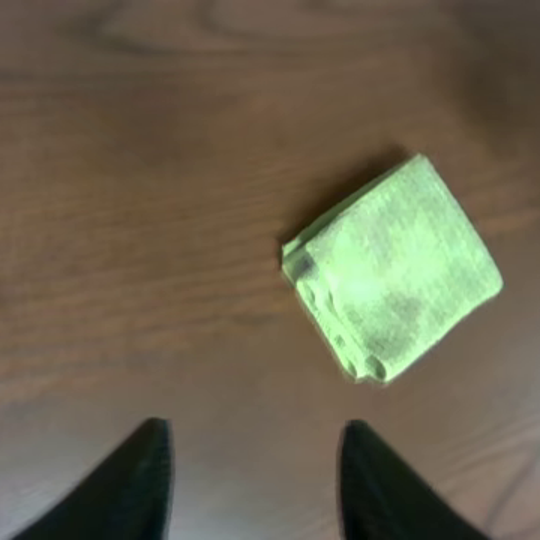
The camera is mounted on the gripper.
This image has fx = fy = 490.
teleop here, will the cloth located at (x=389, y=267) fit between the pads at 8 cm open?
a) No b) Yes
a
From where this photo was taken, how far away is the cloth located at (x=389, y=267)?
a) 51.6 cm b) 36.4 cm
b
